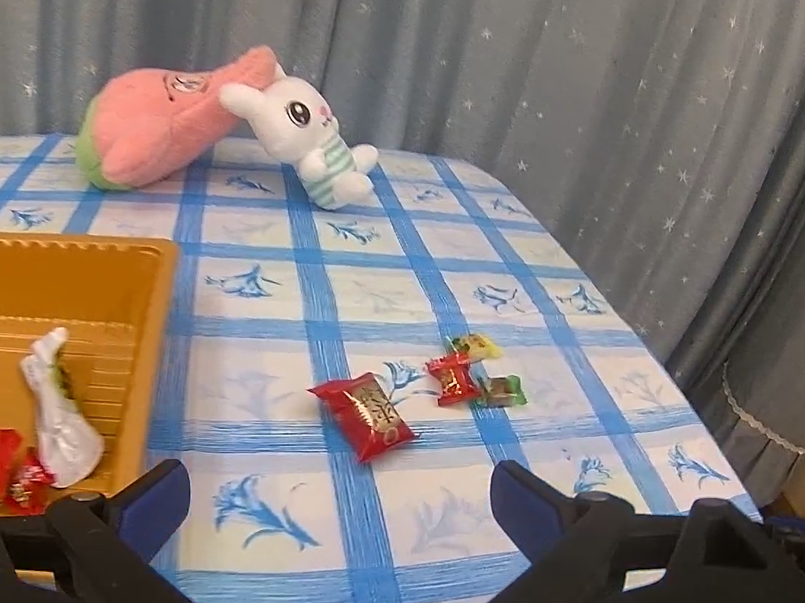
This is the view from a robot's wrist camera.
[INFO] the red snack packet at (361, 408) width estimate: 36 mm
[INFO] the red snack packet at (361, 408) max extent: 57 mm
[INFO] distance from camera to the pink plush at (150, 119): 513 mm
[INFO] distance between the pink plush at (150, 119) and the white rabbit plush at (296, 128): 154 mm
